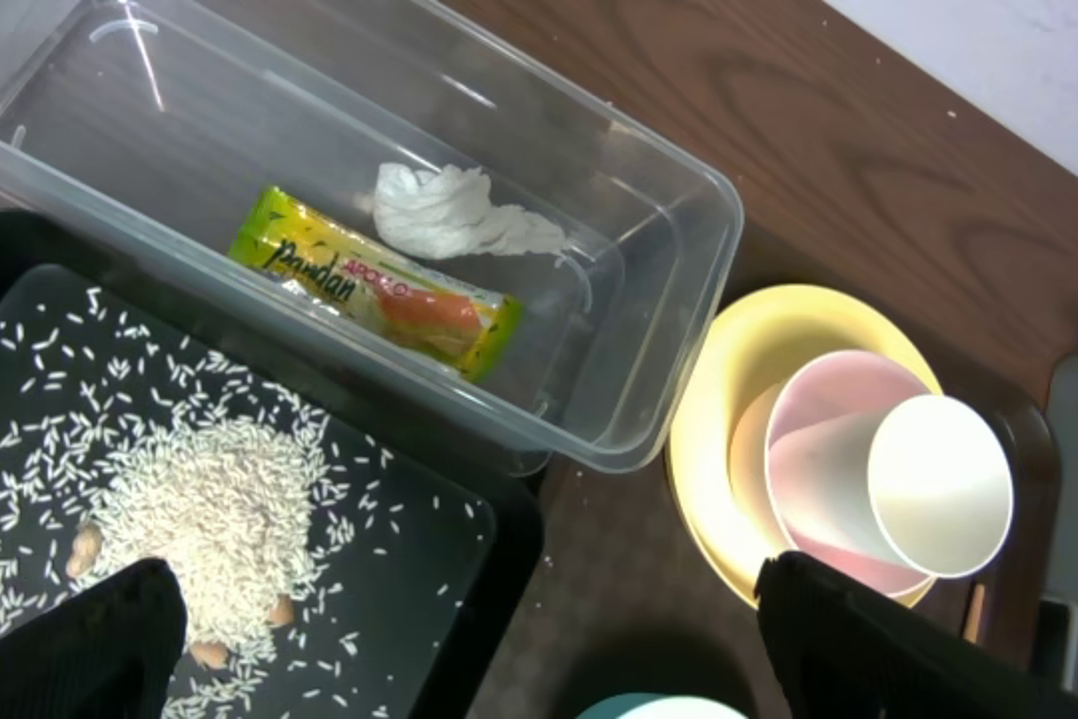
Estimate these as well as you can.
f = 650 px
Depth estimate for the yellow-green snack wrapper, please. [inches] I'd estimate 12.2 inches.
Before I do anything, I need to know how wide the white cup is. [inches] roughly 2.6 inches
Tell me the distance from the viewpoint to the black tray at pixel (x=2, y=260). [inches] Roughly 11.0 inches.
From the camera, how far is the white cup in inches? The camera is 10.8 inches from the white cup.
